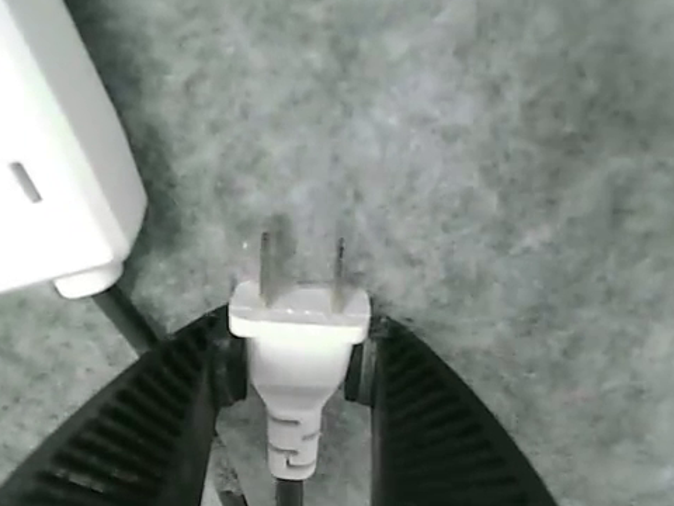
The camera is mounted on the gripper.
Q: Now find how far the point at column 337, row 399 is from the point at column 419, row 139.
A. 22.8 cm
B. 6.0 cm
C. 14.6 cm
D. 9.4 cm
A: B
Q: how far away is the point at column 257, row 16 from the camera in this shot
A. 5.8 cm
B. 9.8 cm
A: B
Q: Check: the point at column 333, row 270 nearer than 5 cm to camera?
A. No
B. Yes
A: A
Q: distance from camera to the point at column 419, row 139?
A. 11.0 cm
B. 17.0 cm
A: A
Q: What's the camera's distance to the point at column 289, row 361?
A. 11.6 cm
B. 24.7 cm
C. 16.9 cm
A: A
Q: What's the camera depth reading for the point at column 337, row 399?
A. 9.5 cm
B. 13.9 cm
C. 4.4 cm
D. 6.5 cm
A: B
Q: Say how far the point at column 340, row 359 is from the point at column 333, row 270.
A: 1.7 cm
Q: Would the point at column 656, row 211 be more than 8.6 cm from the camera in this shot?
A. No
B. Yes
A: B
